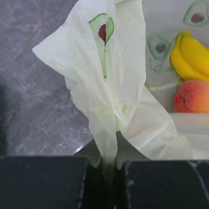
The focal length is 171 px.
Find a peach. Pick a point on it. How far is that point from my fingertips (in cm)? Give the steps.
Where the fingertips would meet: at (109, 126), depth ~ 14.9 cm
Peach: at (196, 97), depth ~ 29.3 cm
Ahead = object depth - fingertip depth = 29.3 - 14.9 = 14.4 cm
Right of the fingertips ~ 14.8 cm
Down from the fingertips ~ -3.2 cm
Straight-line distance = sqrt(ahead**2 + right**2 + down**2) = sqrt(14.4**2 + 14.8**2 + (-3.2)**2) = 20.9 cm
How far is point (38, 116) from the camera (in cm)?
34.4
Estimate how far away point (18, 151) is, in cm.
33.9
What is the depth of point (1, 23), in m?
0.347
